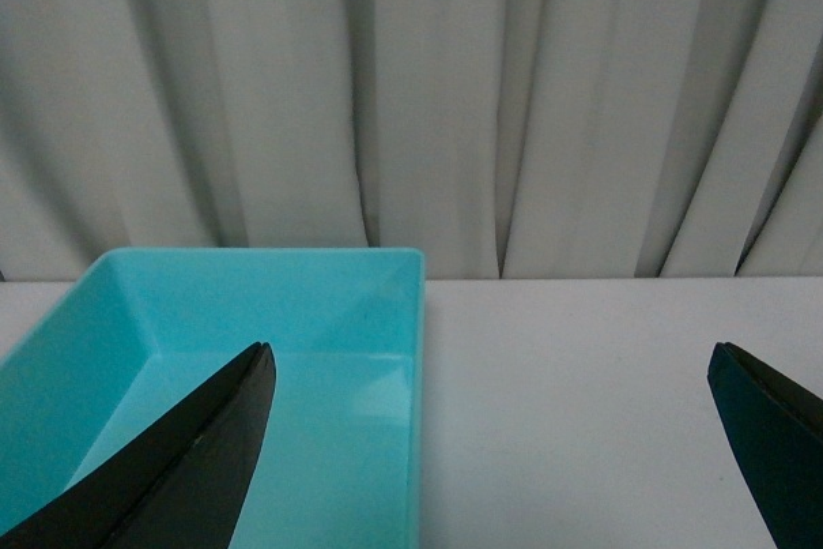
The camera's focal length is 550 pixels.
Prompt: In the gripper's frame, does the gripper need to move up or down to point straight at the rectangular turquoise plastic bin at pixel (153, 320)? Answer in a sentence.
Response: It's down in the gripper's frame.

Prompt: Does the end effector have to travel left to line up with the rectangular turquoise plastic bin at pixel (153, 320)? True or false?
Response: True.

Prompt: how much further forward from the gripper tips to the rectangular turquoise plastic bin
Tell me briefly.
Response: About 262 millimeters, forward only.

